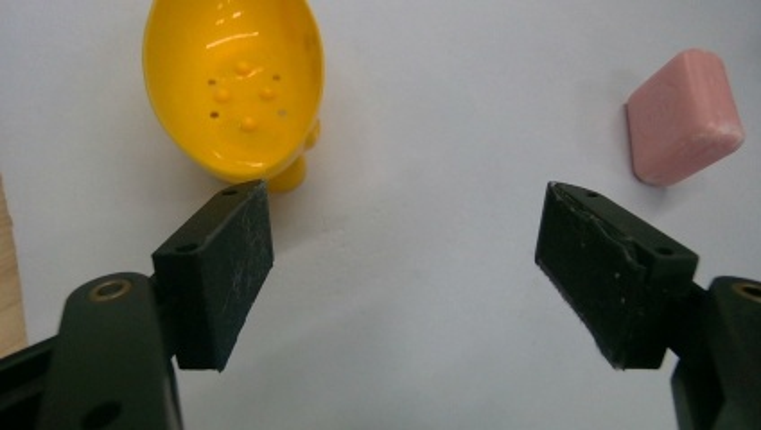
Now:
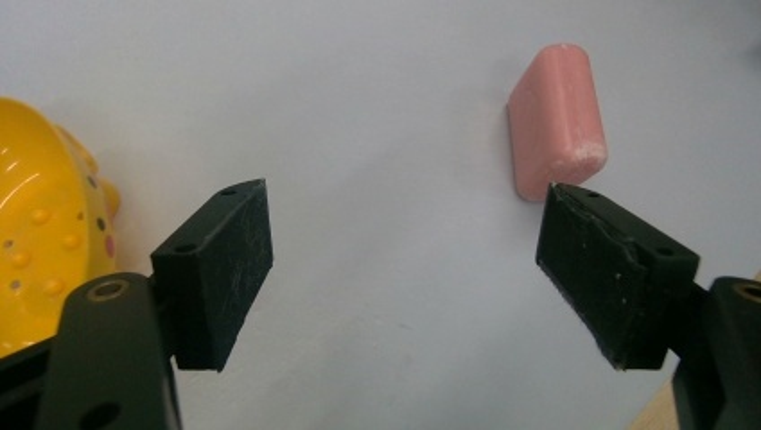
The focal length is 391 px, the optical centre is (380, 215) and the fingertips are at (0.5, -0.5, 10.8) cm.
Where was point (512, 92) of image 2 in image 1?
[635, 92]
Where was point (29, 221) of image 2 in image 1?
[233, 68]
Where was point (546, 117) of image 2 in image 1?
[686, 101]
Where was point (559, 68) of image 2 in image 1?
[699, 66]
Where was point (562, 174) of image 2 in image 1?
[700, 148]
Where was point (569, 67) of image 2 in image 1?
[708, 66]
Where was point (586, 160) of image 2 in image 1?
[727, 136]
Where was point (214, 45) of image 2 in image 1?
out of view
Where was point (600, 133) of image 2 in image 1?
[736, 118]
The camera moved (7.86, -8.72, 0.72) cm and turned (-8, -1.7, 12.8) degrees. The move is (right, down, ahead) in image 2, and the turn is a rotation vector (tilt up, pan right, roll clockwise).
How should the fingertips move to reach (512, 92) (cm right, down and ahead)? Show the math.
In image 1: (635, 92)
Lens distortion: small
With the camera's turn undone = (635, 92) rotated by (8, 1.7, -12.8) degrees = (627, -35)
Parallax in y = -35 - 92 = -127 px
Pixels from centre = -35 - 215 = -250 px
Depth = (focal length * move down - pixels from centre * move ahead) / parallax = (391 * (-8.72) - (-250) * 0.72) / (-127) = (-3409.52 - (-180)) / (-127) = -3229.52 / (-127) = 25.4 cm
Right of the camera = (x - centre x) * depth / focal length = (512 - 380) * 25.4 / 391 = 8.6 cm
Down from the camera = (y - centre y) * depth / focal length = (92 - 215) * 25.4 / 391 = -8.0 cm
From the fingertips = (right, down, depth) - fingertips = (8.6, -8.0, 25.4) - (0.5, -0.5, 10.8) = (8.1, -7.5, 14.6) cm
Is that point where the fingertips would close? no
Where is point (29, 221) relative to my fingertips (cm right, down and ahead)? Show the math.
In image 1: (233, 68)
Lens distortion: small
With the camera's turn undone = (233, 68) rotated by (8, 1.7, -12.8) degrees = (202, 42)
Parallax in y = 42 - 221 = -179 px
Pixels from centre = 42 - 215 = -173 px
Depth = (focal length * move down - pixels from centre * move ahead) / parallax = (391 * (-8.72) - (-173) * 0.72) / (-179) = (-3409.52 - (-124.56)) / (-179) = -3284.96 / (-179) = 18.4 cm
Right of the camera: about -16.7 cm
Down from the camera: about 0.3 cm
From the fingertips = (right, down, depth) - fingertips = (-16.7, 0.3, 18.4) - (0.5, -0.5, 10.8) = (-17.2, 0.8, 7.6) cm
Is that point where the fingertips would close? no
